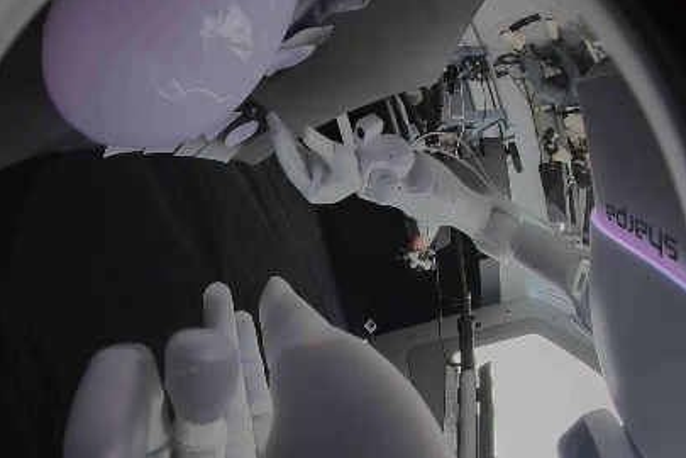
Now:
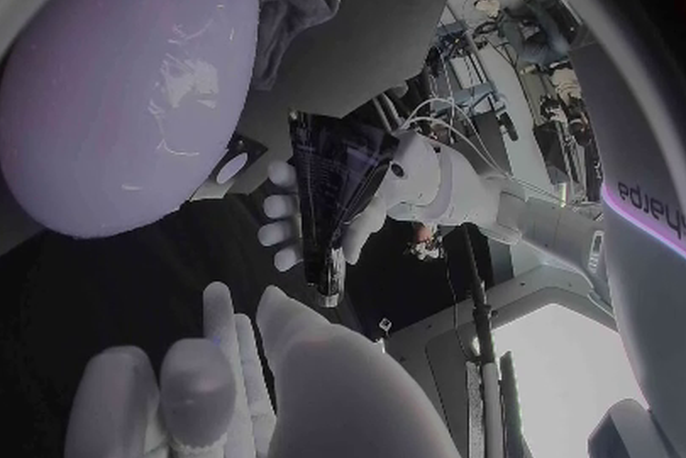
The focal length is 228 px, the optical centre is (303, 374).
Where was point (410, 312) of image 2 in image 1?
[397, 320]
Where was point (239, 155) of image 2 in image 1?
[250, 122]
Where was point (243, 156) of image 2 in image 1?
[253, 124]
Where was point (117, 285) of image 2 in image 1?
[110, 231]
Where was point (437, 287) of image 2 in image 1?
[426, 298]
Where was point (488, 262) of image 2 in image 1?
[478, 282]
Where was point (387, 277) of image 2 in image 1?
[377, 279]
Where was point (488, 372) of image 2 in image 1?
[467, 379]
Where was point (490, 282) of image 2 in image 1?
[477, 302]
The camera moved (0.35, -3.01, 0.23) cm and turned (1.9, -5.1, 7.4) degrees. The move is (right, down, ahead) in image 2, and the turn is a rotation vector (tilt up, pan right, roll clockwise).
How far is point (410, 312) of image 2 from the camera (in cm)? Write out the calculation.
In image 1: (397, 320)
Lens distortion: too large to triangulate
Estimated depth ≈ 278.3 cm
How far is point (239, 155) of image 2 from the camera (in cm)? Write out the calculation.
In image 1: (250, 122)
Lens distortion: too large to triangulate
Estimated depth ≈ 40.5 cm
